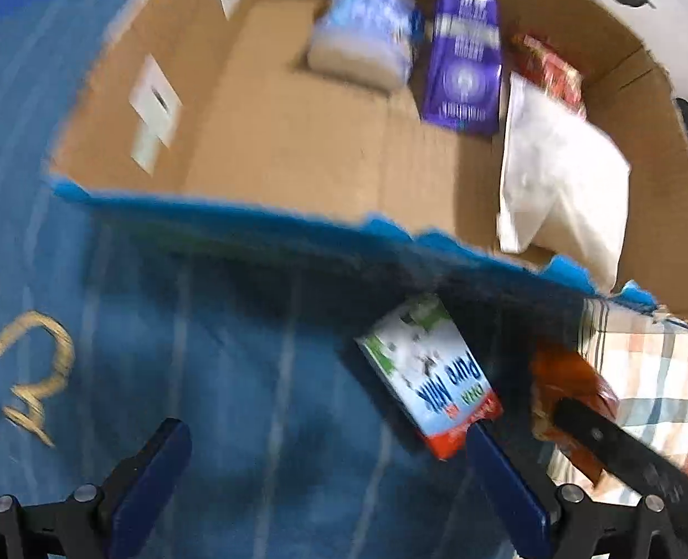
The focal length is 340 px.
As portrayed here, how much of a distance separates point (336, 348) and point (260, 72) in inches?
7.32

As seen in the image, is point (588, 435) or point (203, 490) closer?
point (588, 435)

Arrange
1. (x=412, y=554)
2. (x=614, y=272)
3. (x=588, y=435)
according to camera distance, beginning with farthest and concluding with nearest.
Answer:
1. (x=412, y=554)
2. (x=614, y=272)
3. (x=588, y=435)

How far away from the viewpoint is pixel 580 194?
5.96 inches

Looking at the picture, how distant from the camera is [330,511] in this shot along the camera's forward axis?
0.17 m

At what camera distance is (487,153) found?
212 millimetres

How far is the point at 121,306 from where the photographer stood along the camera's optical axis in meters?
0.17

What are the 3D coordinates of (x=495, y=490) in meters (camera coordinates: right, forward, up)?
(0.044, 0.075, -0.057)

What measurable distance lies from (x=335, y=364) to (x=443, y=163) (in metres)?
0.14

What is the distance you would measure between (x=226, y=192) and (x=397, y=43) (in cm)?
14.5

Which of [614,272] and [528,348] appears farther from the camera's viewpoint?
[528,348]

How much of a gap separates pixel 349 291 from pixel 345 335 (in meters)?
0.02

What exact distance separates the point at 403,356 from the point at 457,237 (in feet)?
0.27

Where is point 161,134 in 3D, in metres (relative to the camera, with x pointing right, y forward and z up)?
(-0.089, 0.142, 0.075)

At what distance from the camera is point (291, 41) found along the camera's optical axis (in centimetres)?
20.1

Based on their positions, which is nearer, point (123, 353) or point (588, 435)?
point (588, 435)

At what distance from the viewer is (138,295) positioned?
0.17m

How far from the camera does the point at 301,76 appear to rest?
0.649ft

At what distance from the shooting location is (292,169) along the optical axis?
0.19 m

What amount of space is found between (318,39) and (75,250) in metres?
0.20

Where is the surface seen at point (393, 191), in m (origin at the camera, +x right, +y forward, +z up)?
(0.029, 0.197, 0.053)

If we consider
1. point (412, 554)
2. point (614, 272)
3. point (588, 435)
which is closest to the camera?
point (588, 435)

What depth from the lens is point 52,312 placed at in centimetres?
15.9
